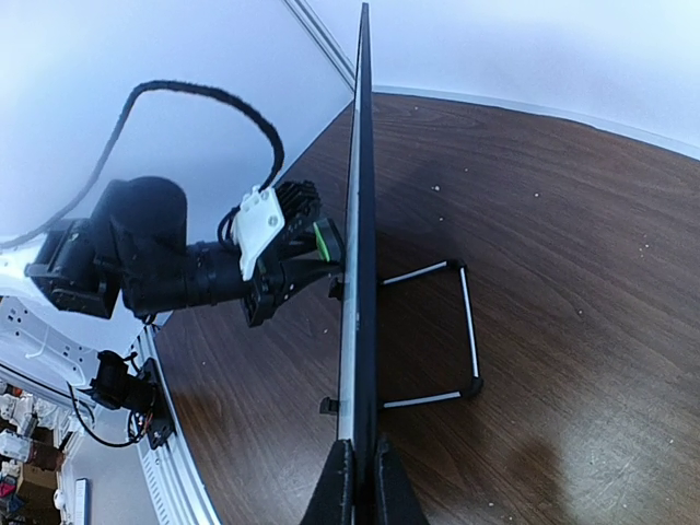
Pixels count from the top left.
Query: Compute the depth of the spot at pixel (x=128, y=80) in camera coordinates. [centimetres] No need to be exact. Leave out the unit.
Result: 53
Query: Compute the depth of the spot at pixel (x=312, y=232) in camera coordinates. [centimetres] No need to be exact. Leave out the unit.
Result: 37
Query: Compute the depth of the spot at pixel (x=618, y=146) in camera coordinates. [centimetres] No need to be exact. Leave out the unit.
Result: 36
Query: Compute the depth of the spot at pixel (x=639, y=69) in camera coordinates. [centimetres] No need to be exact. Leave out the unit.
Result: 29
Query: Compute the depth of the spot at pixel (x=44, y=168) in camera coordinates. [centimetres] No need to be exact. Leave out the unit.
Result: 49
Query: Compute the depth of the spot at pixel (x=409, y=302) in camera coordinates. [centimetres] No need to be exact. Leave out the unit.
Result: 41
